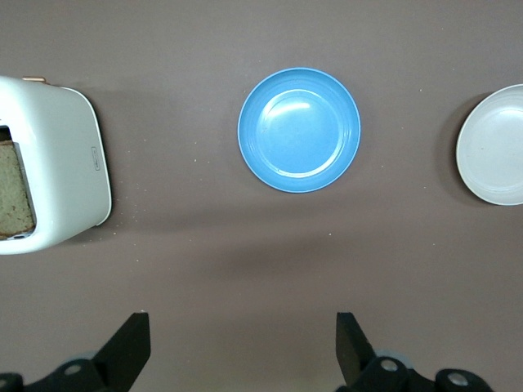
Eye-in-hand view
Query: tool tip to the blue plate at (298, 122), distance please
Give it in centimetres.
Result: 41.2 cm
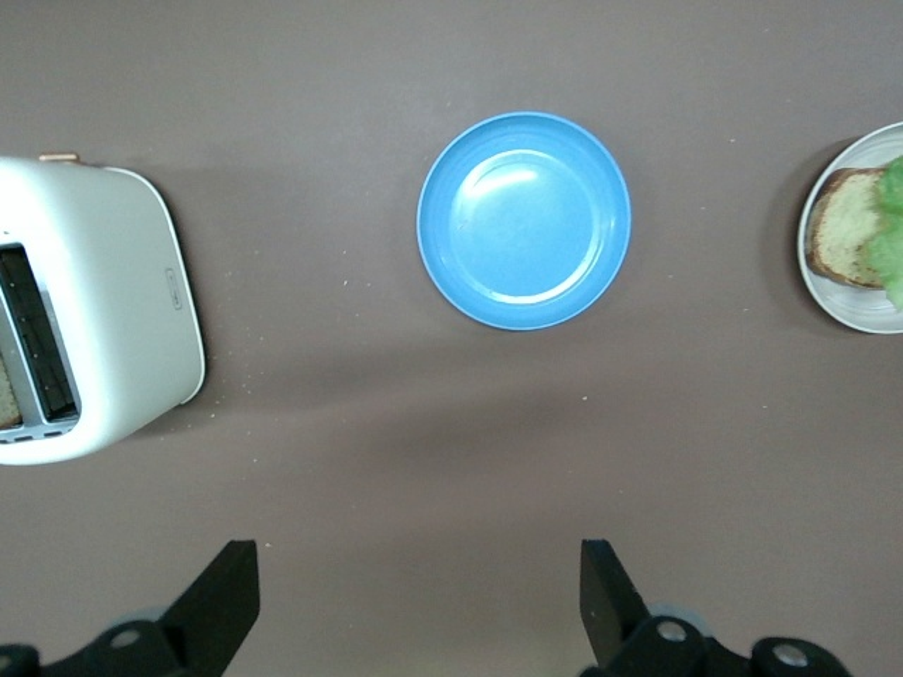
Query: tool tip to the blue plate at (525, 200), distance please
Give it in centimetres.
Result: 41.2 cm
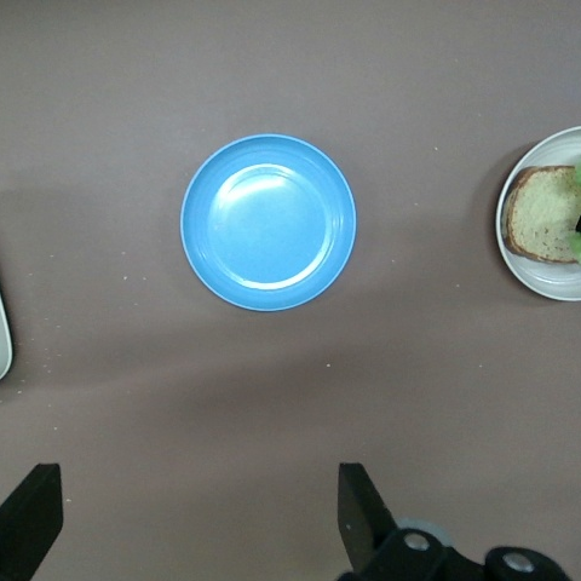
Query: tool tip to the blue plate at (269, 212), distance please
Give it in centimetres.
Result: 41.6 cm
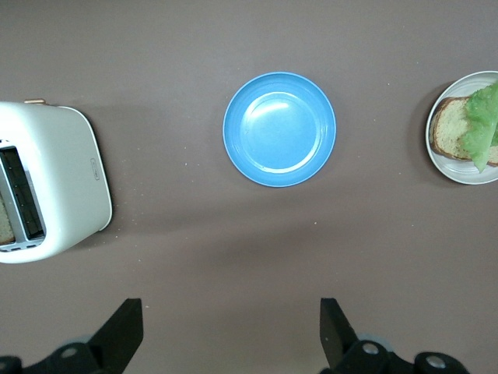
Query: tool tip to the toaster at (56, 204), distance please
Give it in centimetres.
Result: 36.4 cm
